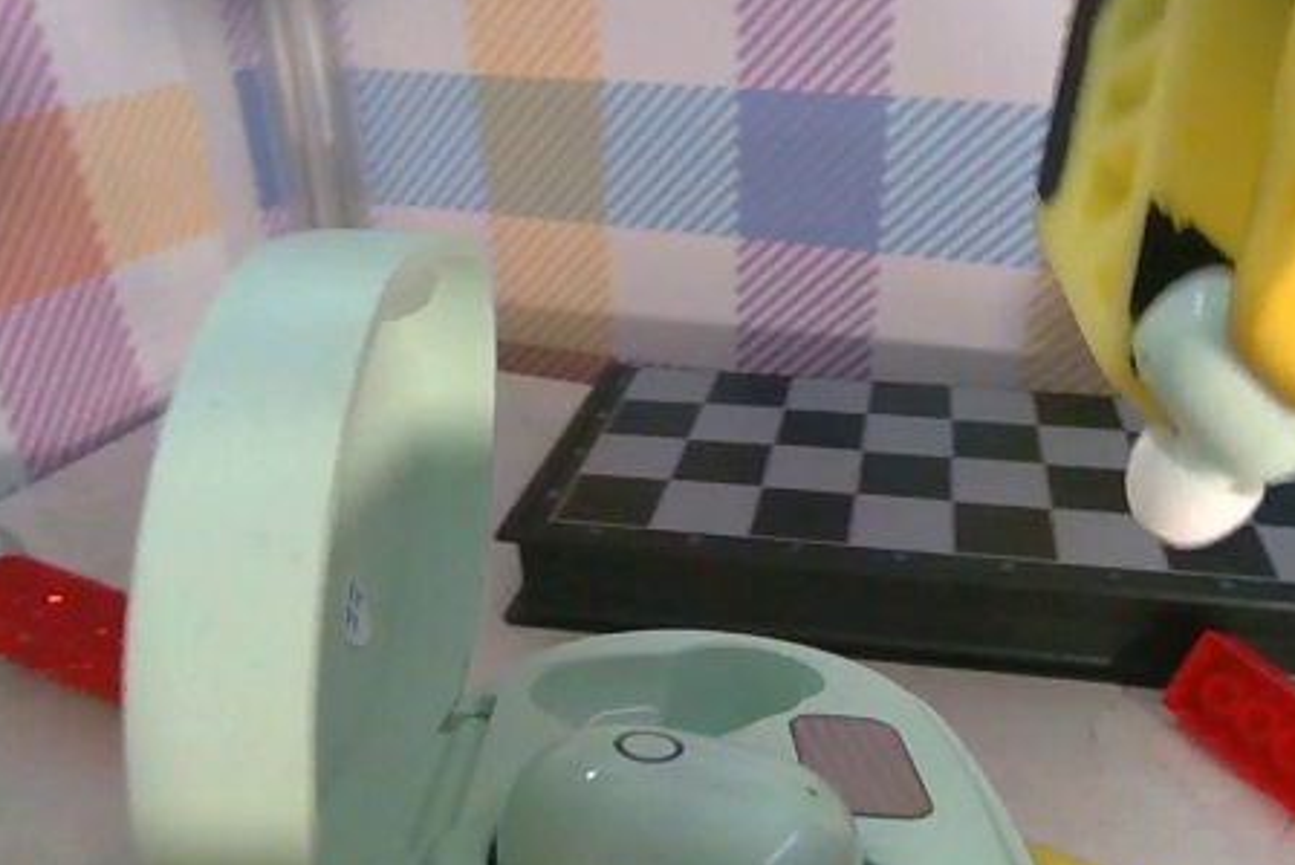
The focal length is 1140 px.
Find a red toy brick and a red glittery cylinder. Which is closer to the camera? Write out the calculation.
Red toy brick: at (1290, 744), depth ≈ 36.7 cm
Red glittery cylinder: at (39, 614), depth ≈ 41.0 cm
Compare the depths: 36.7 < 41.0
Closer: red toy brick
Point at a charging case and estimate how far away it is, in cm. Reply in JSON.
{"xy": [302, 713], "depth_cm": 5.0}
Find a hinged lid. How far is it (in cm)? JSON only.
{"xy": [307, 582], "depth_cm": 4.9}
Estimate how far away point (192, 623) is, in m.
0.050
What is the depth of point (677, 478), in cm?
48.9
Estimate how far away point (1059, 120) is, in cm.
14.5
